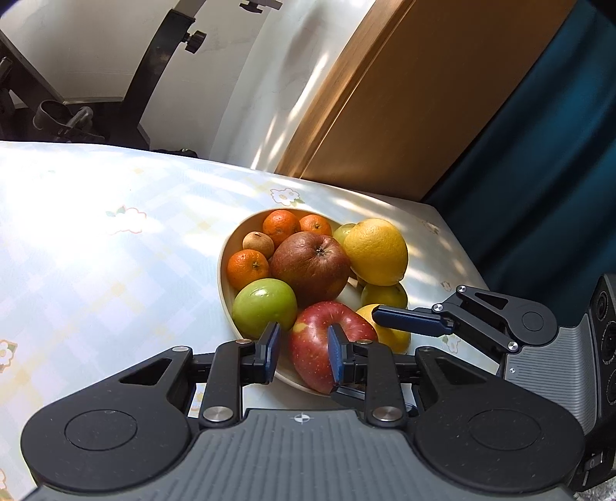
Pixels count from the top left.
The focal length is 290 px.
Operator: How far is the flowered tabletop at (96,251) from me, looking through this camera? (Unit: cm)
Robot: About 19.9cm.
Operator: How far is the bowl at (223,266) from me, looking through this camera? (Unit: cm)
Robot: About 22.4cm.
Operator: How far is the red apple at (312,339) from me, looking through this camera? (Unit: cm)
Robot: About 17.0cm.
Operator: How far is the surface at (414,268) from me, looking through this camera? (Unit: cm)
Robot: About 39.9cm.
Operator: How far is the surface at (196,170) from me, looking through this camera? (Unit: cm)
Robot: About 32.1cm.
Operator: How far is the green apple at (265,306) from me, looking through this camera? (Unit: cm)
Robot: About 19.8cm.
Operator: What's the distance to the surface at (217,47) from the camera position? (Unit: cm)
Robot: The camera is 67.9cm from the surface at (217,47).
